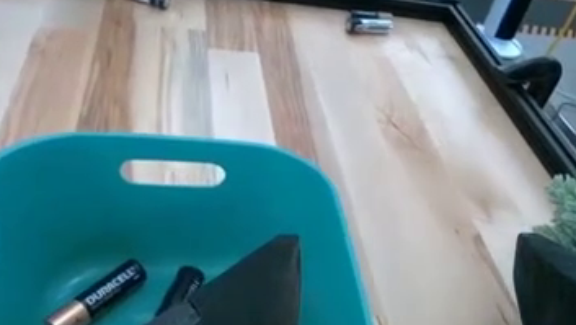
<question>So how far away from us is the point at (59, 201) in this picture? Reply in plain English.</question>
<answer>From the lens, the point at (59, 201) is about 25.3 centimeters away.</answer>
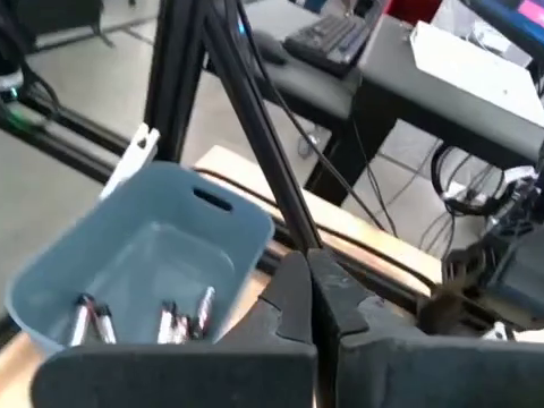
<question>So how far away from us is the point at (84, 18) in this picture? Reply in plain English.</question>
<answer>From the lens, the point at (84, 18) is about 244.3 centimeters away.</answer>
